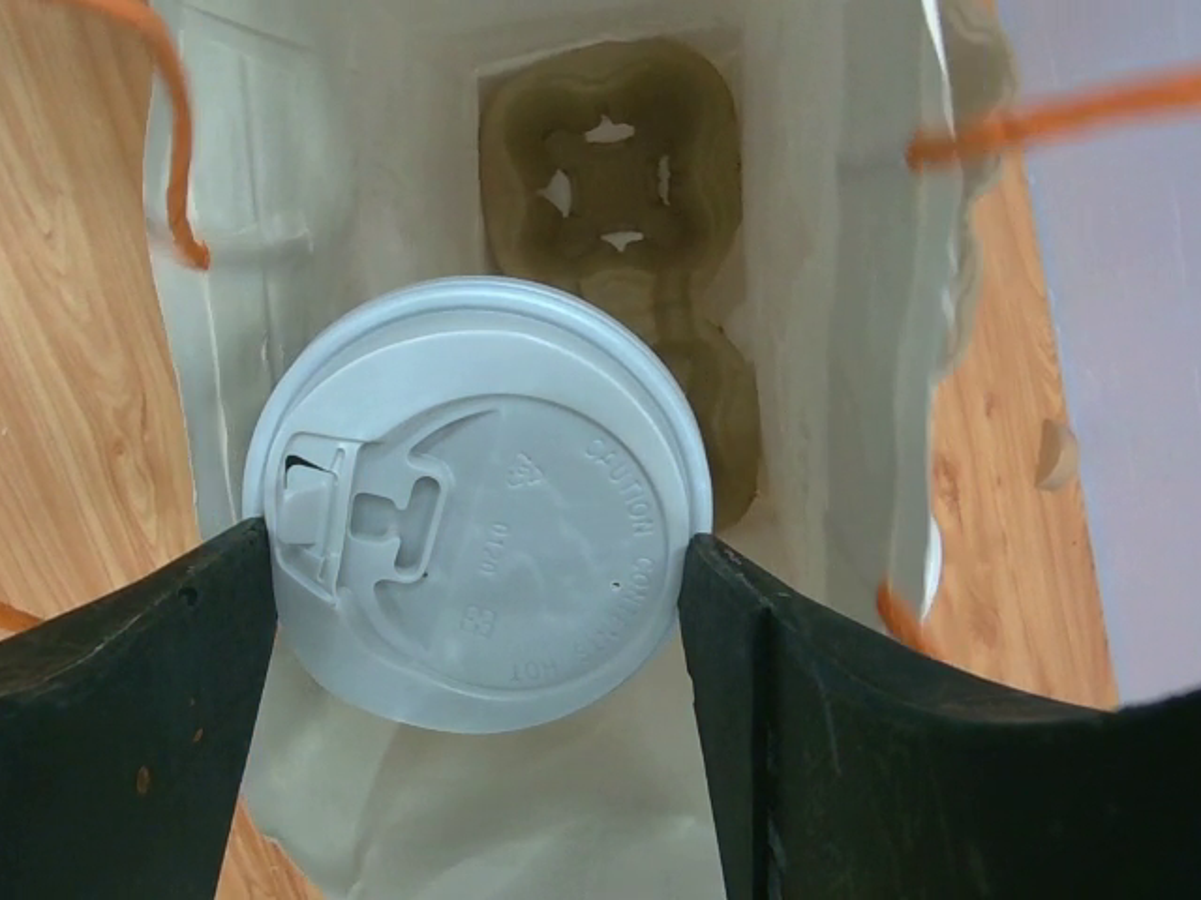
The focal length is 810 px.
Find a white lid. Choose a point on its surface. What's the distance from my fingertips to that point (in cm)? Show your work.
Where the fingertips would meet: pixel (477, 543), depth ≈ 14.9 cm
White lid: pixel (475, 486), depth ≈ 13.9 cm
Ahead = object depth − fingertip depth = 13.9 − 14.9 = -1.0 cm
Right of the fingertips ≈ 0.0 cm
Down from the fingertips ≈ -1.1 cm
Distance = √(ahead² + right² + down²) = √((-1.0)² + 0.0² + (-1.1)²) = 1.5 cm
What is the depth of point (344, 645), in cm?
14.3
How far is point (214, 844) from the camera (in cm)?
11.6
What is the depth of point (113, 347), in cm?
32.7
